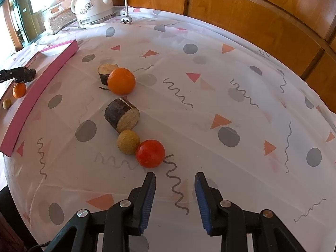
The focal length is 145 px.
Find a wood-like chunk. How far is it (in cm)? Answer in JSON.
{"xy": [121, 118], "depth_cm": 14.5}
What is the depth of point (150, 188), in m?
0.095
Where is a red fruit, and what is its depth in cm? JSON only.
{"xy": [150, 153], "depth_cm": 13.9}
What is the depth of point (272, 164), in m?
0.166
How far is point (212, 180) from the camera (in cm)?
15.3
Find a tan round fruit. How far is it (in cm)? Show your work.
Position in the image: (128, 141)
Endpoints: (122, 153), (133, 131)
Span in the image = sqrt((133 - 122)^2 + (153 - 131)^2) = 25 px
Real span ≈ 2.6 cm
Distance = focal length * real span / span in the image = 145 * 2.6 / 25 = 15.1 cm
